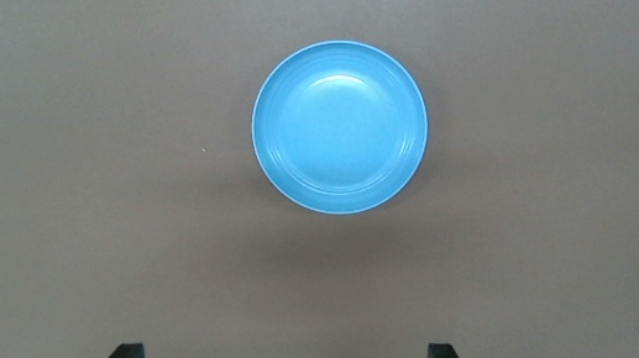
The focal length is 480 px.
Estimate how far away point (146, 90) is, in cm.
56.3
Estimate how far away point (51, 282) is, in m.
0.621
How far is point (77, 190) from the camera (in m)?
0.595
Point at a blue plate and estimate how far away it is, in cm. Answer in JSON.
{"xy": [340, 111], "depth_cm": 55.4}
